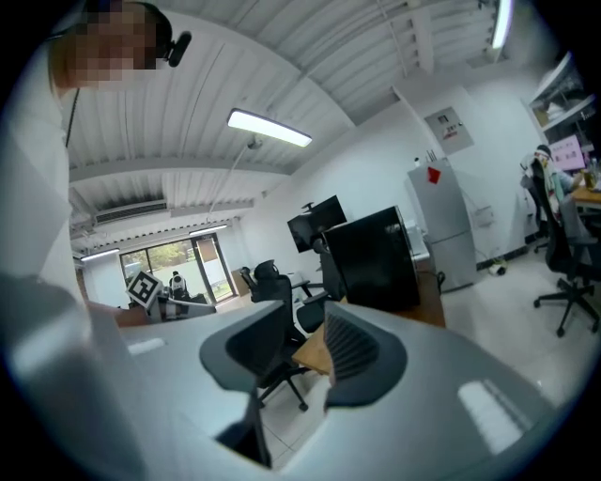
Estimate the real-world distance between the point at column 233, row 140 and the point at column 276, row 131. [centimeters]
75.5 centimeters
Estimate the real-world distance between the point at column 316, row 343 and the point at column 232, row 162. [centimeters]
258.5 centimeters
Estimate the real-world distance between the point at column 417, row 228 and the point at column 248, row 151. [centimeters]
251.4 centimeters
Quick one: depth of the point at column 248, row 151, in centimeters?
205.3 centimeters
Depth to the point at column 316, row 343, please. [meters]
0.564 meters
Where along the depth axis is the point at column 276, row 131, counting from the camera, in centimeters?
140.3 centimeters
